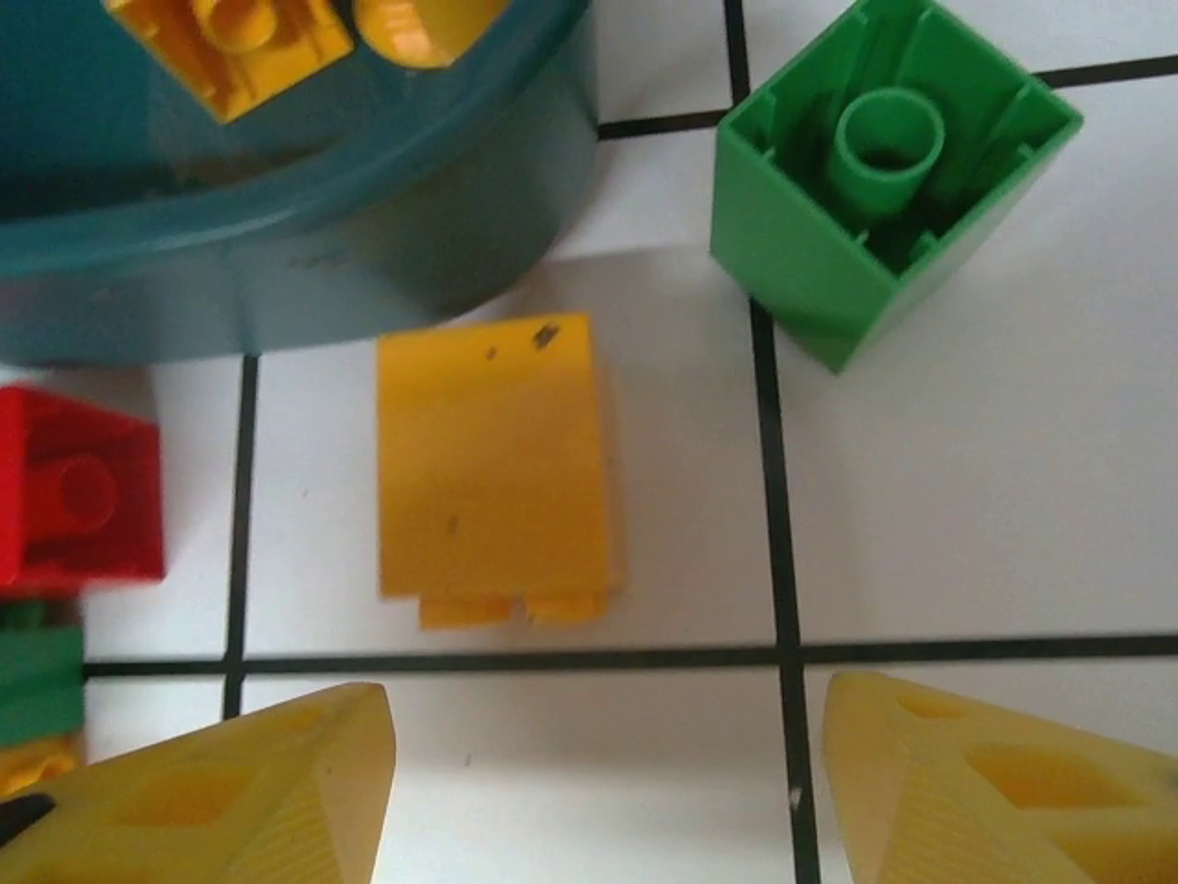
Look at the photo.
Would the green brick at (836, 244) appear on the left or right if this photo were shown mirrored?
left
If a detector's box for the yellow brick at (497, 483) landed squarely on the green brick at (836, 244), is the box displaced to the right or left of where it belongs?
right
